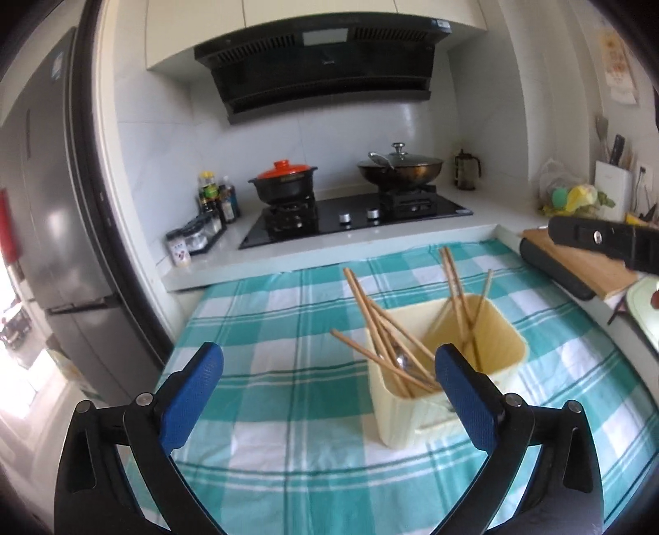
- Camera-to-pixel (x=214, y=311) range?
A. 56.7 centimetres
B. 11.9 centimetres
C. 25.9 centimetres
- A
- What's the depth to pixel (x=112, y=259)?
A. 11.5 centimetres
B. 25.1 centimetres
C. 55.0 centimetres
- C
- Looking at this photo, what's the depth of pixel (x=272, y=125)?
A. 140.5 centimetres
B. 99.2 centimetres
- B
- Pixel (x=385, y=109) and pixel (x=325, y=448): which one is nearer to the camera?
A. pixel (x=385, y=109)
B. pixel (x=325, y=448)
- B
- Assess if pixel (x=439, y=130) is at a larger distance from the camera than pixel (x=253, y=95).
A. No
B. Yes
- B
